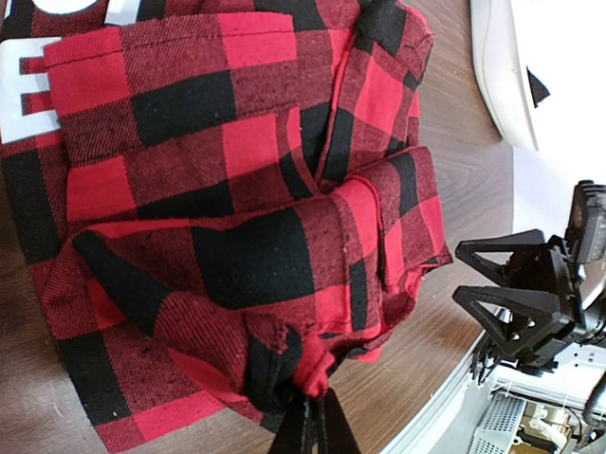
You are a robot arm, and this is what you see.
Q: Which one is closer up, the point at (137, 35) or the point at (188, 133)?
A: The point at (137, 35), I think.
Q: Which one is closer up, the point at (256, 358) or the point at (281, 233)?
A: The point at (256, 358), I think.
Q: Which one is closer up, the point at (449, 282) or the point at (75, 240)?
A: The point at (75, 240), I think.
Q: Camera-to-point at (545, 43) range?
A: About 498 millimeters from the camera.
